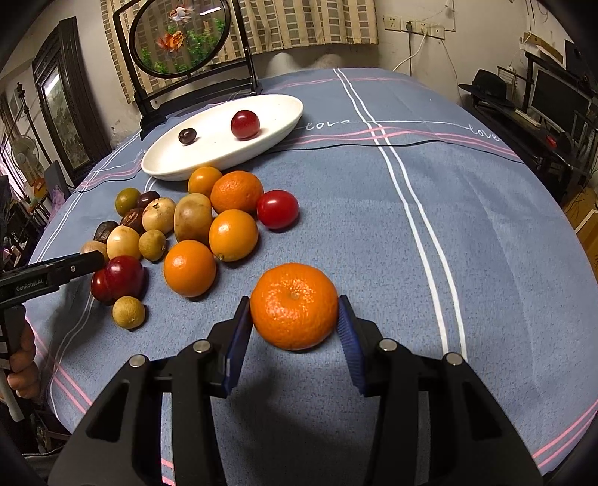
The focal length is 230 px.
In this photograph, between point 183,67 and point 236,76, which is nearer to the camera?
point 183,67

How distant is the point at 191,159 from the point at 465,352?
0.37m

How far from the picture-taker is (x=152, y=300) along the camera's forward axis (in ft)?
0.50

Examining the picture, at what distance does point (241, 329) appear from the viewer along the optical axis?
0.297ft

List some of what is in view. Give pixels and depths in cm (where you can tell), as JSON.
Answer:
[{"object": "glossy white dish", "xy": [284, 123]}, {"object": "mandarin", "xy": [295, 306], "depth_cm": 10.1}, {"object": "matt woven tablecloth", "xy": [467, 224], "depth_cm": 14.9}]

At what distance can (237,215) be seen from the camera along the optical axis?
0.506ft

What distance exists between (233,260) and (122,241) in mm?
114

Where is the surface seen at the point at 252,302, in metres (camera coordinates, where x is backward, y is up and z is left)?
(-0.111, -0.029, 0.022)

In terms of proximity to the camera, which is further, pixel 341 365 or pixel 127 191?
pixel 127 191

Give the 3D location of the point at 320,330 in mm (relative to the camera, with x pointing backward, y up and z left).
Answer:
(-101, -40, -11)

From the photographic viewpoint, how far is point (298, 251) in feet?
0.53

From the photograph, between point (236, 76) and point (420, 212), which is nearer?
point (420, 212)

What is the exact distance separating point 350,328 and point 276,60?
4.135 feet

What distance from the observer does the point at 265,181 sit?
0.23 m

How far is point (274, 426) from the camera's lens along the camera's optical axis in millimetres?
89

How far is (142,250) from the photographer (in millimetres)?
169

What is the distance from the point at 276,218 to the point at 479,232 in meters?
0.17

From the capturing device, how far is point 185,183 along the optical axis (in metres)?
0.26
